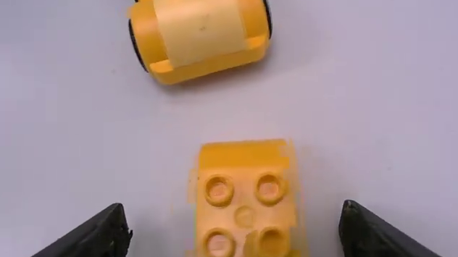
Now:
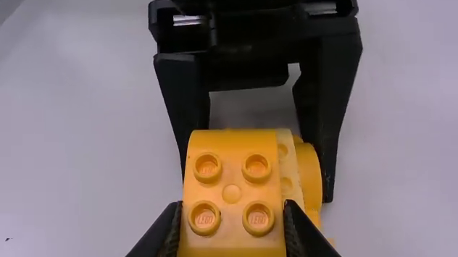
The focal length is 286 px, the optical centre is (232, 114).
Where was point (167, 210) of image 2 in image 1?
on the gripper
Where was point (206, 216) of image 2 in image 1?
moved
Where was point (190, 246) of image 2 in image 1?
moved
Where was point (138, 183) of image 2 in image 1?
[92, 14]
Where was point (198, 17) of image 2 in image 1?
out of view
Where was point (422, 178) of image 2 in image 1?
out of view
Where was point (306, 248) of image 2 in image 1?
on the gripper
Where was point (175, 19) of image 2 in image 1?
out of view
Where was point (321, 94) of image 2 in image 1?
out of view
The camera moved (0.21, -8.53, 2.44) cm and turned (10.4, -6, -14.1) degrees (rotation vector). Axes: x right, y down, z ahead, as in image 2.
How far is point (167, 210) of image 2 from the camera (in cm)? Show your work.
Same point in image 1: it moves with the camera, so can't triangulate
Depth: about 8.5 cm
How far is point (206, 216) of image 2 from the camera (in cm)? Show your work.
Same point in image 1: it moved, so can't triangulate
Depth: about 8.8 cm
